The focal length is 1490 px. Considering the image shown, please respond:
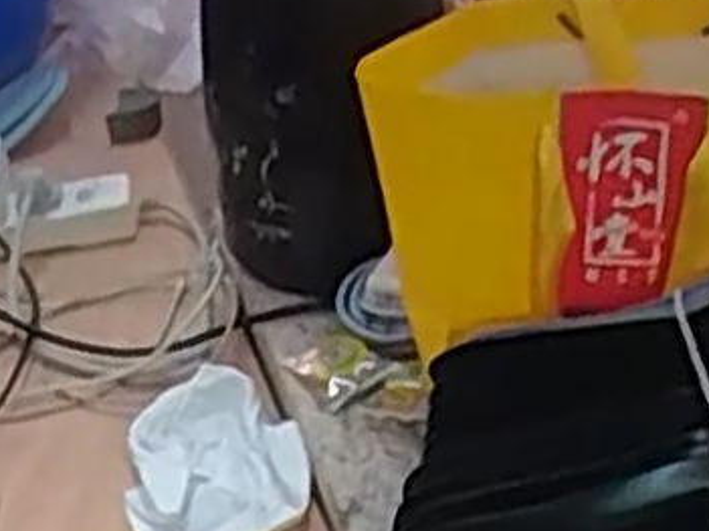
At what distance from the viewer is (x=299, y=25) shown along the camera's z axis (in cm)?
79.2

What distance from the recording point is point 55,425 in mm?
885

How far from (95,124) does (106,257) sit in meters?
0.18

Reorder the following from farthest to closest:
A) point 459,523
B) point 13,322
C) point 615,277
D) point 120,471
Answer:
1. point 13,322
2. point 120,471
3. point 615,277
4. point 459,523

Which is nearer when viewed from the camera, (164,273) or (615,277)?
(615,277)

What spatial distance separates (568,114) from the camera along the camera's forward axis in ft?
2.28

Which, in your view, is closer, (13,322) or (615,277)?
(615,277)

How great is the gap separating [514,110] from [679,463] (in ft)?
0.59

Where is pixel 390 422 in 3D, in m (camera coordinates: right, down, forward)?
(0.019, 0.084, 0.804)

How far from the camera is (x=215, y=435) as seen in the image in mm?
838

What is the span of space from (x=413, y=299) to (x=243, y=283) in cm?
17.2

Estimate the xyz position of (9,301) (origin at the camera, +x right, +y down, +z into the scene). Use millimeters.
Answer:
(-231, 24, 982)

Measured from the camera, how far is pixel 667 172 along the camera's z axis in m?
0.71

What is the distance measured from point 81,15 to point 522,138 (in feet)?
2.52

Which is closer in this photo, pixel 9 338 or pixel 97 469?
pixel 97 469

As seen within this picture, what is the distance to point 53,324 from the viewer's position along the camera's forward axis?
3.156ft

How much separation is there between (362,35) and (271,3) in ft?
0.17

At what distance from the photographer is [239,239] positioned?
902 mm

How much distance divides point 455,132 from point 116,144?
20.08 inches

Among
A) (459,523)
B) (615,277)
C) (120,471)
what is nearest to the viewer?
(459,523)

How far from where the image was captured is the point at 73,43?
1.34 m

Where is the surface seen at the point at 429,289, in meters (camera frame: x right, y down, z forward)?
(0.038, 0.012, 0.771)

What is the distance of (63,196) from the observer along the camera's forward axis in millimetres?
1055
